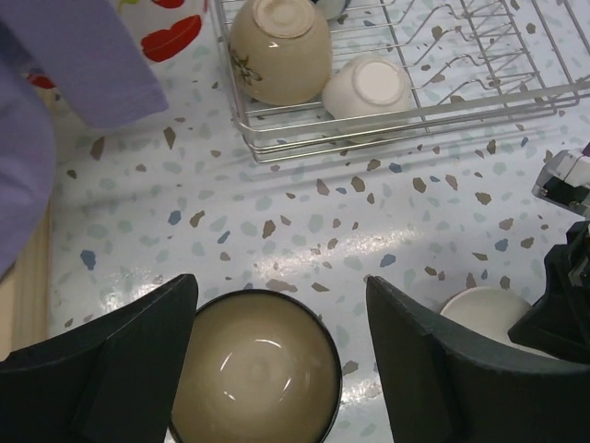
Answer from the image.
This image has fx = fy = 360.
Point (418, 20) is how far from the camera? 471 millimeters
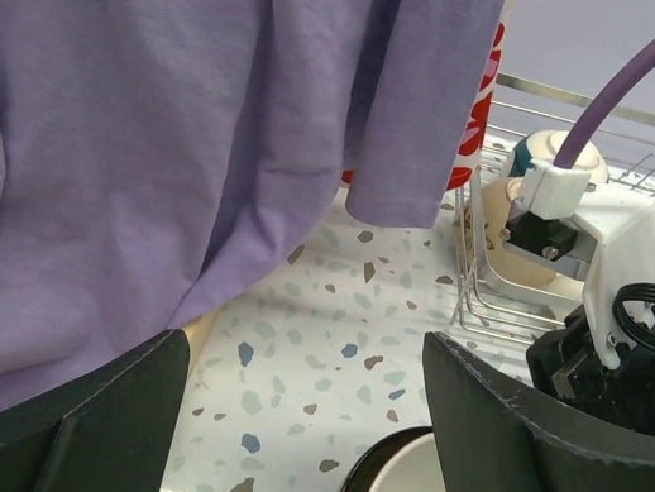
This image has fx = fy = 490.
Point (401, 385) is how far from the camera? 412 millimeters
